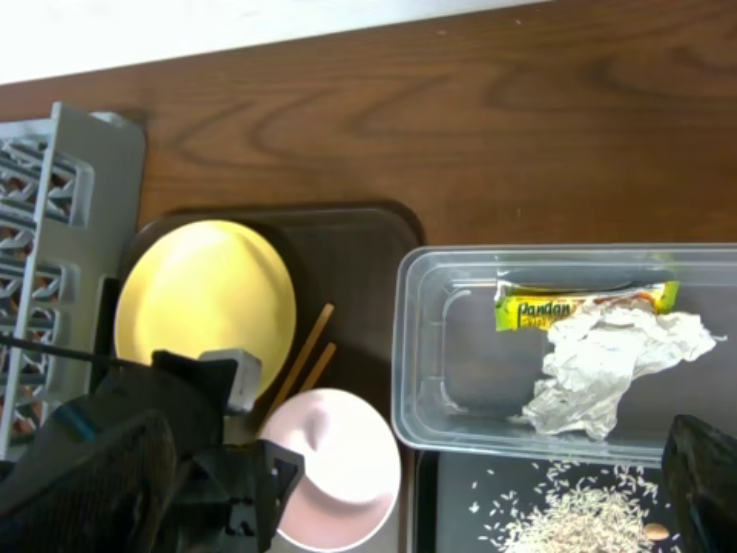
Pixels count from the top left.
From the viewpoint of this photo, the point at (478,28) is 18.5 inches away.
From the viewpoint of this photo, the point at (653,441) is 13.9 inches away.
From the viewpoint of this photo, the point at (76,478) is 3.0 inches away.
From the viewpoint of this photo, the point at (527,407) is 14.8 inches away.
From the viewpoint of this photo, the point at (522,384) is 15.5 inches away.
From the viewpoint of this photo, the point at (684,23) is 16.2 inches away.
